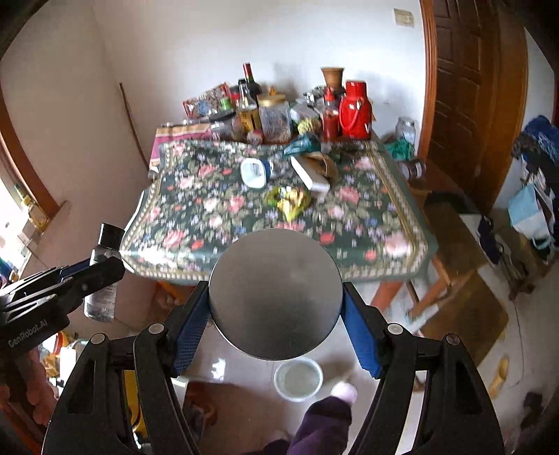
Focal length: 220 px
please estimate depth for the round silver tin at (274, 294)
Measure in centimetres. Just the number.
10.0
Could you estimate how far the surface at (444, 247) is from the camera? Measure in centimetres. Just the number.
58.2
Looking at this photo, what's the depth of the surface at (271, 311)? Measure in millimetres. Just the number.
97
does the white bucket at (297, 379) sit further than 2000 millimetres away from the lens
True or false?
false
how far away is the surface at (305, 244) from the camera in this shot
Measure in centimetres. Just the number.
10.9
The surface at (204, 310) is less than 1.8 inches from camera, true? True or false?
false
